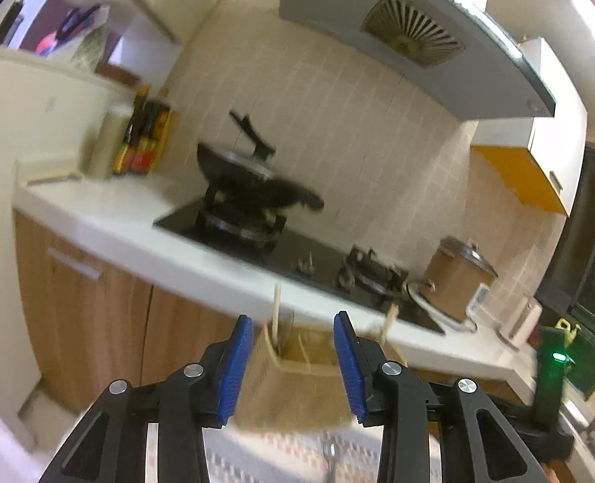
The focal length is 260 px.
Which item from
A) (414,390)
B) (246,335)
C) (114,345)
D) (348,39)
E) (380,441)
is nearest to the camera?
(414,390)

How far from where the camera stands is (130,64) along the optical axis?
68.0 centimetres

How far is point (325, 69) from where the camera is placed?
2.661 feet

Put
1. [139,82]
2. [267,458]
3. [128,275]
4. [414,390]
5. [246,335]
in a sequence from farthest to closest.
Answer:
1. [139,82]
2. [128,275]
3. [267,458]
4. [246,335]
5. [414,390]

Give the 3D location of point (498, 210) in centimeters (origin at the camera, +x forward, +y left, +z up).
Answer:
(104.3, -105.0, 18.2)

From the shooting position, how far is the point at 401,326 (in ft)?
1.683

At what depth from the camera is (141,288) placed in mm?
377

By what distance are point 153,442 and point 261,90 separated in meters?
0.994

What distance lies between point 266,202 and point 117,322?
1.350ft

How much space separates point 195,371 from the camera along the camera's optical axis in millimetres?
72

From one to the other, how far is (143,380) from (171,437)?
0.563 meters

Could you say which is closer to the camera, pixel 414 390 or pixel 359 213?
pixel 414 390

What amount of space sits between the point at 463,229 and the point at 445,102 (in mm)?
592

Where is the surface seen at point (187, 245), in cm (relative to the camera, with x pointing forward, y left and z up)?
(42.0, 19.0, -0.5)

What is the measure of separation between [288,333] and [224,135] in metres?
0.791

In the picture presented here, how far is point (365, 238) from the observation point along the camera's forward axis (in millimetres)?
1020

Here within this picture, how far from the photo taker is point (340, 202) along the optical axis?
3.176ft

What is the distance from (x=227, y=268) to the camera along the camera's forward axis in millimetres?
413

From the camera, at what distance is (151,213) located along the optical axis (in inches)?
18.65

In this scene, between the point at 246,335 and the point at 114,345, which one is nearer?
the point at 246,335

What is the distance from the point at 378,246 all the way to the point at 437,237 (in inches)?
11.76

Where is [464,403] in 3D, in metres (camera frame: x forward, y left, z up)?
(0.054, -0.050, -0.047)
